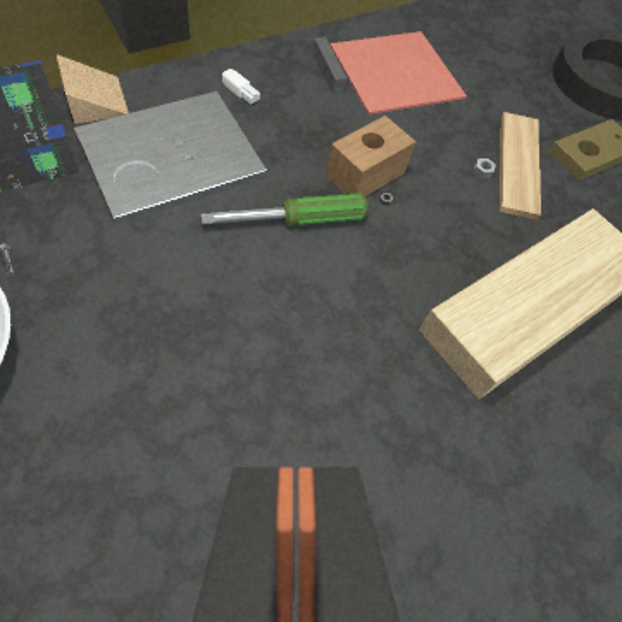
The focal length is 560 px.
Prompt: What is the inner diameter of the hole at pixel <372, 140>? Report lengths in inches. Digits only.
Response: 0.7

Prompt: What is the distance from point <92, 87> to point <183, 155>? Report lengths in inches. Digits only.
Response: 4.3

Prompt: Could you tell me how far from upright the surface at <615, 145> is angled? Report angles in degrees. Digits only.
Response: 89

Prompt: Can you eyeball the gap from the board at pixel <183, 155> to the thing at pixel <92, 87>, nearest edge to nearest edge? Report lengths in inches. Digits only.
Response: 0.3

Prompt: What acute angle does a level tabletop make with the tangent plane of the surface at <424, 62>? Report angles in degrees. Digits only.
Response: 0

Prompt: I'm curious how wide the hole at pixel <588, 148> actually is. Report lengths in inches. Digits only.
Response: 0.8

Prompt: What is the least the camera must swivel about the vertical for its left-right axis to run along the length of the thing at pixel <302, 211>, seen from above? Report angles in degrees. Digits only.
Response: 11

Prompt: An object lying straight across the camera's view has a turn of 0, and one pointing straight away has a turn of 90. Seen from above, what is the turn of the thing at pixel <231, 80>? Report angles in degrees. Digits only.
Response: 45

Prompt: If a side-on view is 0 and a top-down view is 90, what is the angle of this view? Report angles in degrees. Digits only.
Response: 60

